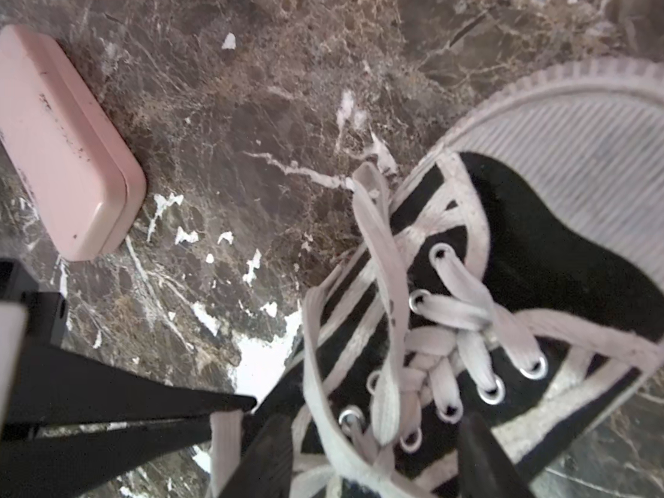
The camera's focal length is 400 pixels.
Operator: closest to fingertips? the pink case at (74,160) / the shoe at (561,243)
A. the pink case
B. the shoe
Robot: B
